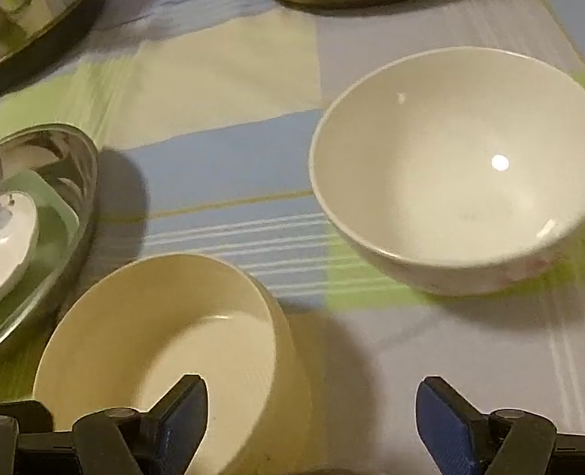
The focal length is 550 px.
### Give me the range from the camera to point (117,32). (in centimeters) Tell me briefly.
Point (117,32) sits about 53 centimetres away.

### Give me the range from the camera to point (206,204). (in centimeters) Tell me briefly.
Point (206,204) sits about 33 centimetres away.

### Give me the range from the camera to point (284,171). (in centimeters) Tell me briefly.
Point (284,171) sits about 33 centimetres away.

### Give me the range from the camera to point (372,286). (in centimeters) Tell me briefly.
Point (372,286) sits about 26 centimetres away.

